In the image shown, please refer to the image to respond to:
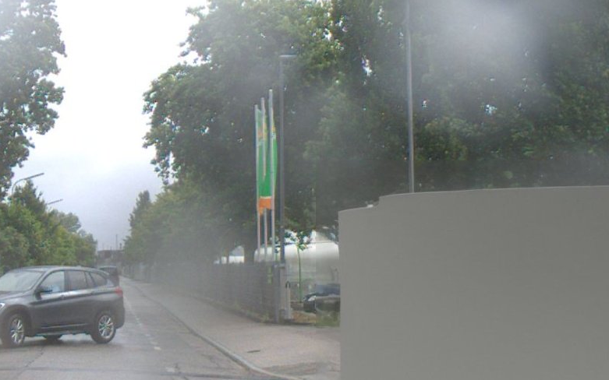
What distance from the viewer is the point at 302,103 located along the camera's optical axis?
4722 cm

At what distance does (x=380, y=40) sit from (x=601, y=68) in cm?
1318

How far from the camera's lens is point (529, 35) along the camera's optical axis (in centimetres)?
2331

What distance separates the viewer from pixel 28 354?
1953 centimetres

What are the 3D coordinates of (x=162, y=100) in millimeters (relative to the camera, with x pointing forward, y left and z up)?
(50047, 5632, 3407)

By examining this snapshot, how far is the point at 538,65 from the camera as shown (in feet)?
76.3

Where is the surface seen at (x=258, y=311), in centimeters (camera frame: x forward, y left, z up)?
(3792, 139, -350)

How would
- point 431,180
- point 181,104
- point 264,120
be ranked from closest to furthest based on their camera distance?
point 431,180
point 264,120
point 181,104

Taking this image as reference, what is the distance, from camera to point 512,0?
23288 millimetres

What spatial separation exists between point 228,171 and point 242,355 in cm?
2634

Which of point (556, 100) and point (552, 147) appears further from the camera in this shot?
point (552, 147)

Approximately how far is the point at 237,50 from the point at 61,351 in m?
26.9

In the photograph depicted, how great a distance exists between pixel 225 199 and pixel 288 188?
242 cm

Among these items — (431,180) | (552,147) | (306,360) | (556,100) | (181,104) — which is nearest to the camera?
(306,360)

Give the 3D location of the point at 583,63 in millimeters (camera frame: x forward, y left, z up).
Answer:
(23040, -4868, 2103)

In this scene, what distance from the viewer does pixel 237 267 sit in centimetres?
4703

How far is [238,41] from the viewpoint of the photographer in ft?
153

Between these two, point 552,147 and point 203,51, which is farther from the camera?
point 203,51

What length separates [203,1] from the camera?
51.0 metres

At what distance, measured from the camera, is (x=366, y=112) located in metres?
35.7

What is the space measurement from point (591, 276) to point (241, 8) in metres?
26.5

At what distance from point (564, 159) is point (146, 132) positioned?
27.4 metres

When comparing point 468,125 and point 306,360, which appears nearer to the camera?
point 306,360
